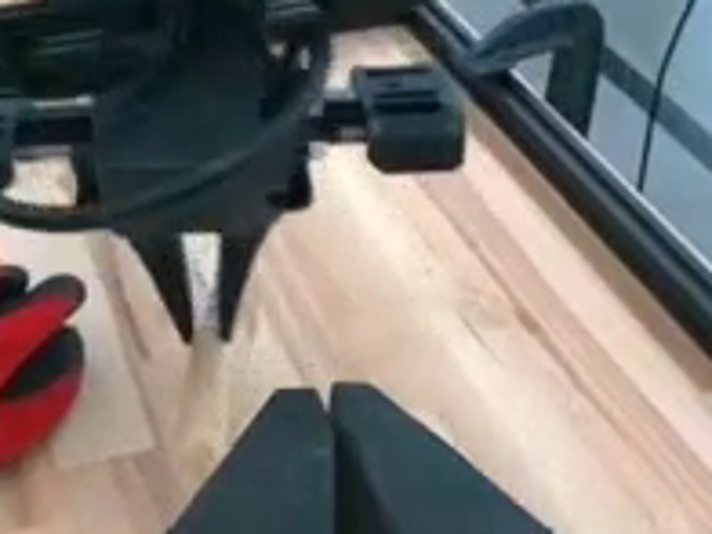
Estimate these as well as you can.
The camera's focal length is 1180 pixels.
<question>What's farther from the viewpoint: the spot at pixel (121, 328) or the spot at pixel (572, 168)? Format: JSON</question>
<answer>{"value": "spot at pixel (572, 168)"}</answer>
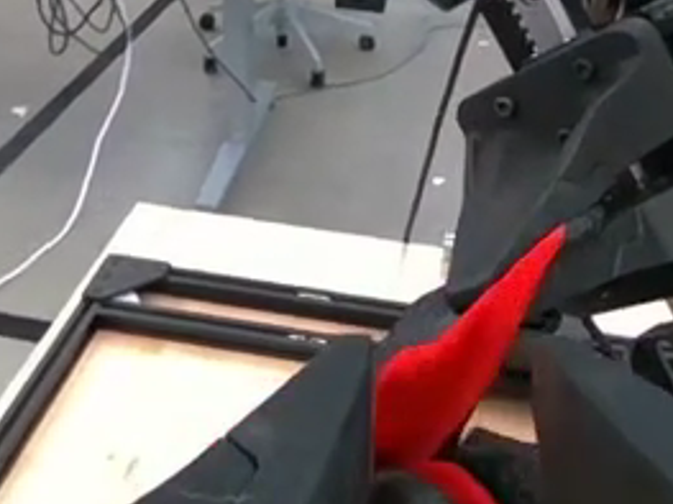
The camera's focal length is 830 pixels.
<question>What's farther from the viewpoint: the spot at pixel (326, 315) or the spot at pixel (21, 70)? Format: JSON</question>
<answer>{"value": "spot at pixel (21, 70)"}</answer>
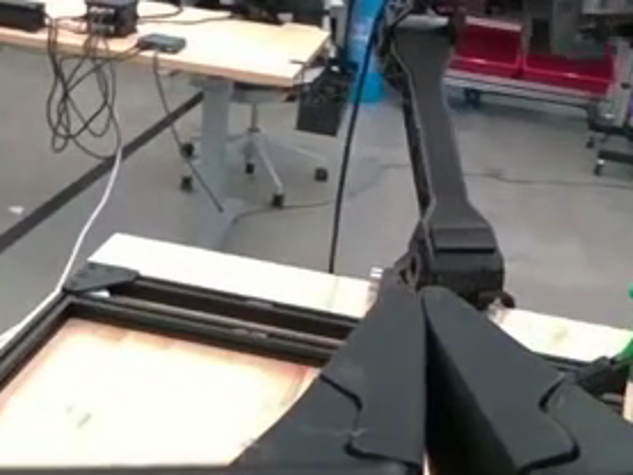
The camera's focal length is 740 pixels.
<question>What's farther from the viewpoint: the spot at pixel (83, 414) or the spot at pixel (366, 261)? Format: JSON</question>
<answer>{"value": "spot at pixel (366, 261)"}</answer>
